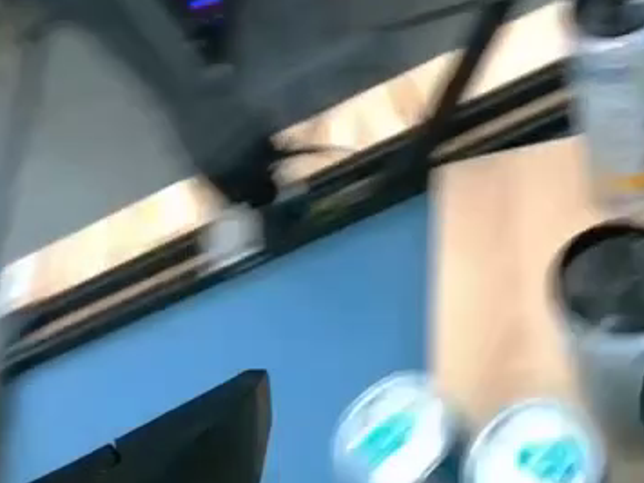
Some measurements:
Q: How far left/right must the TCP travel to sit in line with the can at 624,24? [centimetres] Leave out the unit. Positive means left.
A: -11.7
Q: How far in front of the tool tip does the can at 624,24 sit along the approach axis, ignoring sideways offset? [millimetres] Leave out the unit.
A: 275
